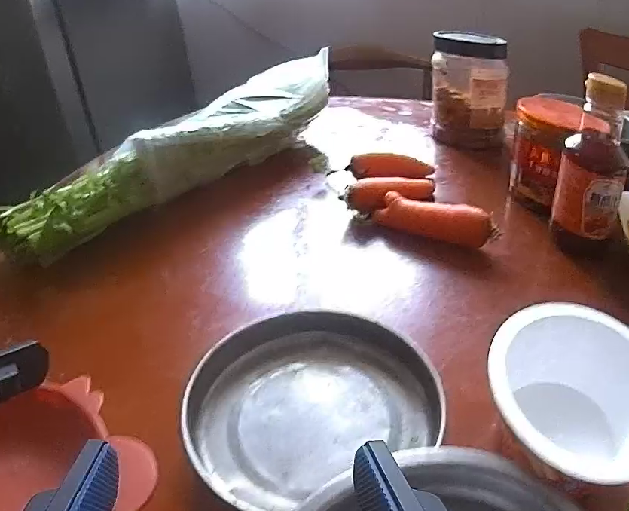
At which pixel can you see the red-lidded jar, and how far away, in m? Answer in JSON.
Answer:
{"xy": [543, 151], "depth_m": 0.395}

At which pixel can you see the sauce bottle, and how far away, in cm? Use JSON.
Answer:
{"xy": [590, 182], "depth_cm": 32.8}

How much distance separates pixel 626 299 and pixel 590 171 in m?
0.105

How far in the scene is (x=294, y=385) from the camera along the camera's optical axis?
265 mm

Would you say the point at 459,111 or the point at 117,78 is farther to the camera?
the point at 117,78

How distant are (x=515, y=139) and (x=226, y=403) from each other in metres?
0.378

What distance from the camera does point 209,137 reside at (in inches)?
17.32

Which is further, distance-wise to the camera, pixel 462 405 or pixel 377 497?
pixel 462 405

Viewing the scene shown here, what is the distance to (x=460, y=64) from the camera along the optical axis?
506 mm

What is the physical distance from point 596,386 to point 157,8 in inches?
52.69

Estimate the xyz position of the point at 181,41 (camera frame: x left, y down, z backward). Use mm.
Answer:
(382, -679, -1293)

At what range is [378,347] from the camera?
0.909 feet

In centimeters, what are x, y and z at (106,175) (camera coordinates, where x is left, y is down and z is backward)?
(19.4, -8.2, -40.7)

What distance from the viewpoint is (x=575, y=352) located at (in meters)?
0.237

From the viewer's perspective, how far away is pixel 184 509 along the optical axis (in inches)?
7.86

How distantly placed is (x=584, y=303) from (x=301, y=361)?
225 millimetres

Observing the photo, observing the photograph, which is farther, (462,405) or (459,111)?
(459,111)

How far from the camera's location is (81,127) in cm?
89.1

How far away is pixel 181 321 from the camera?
0.316 metres
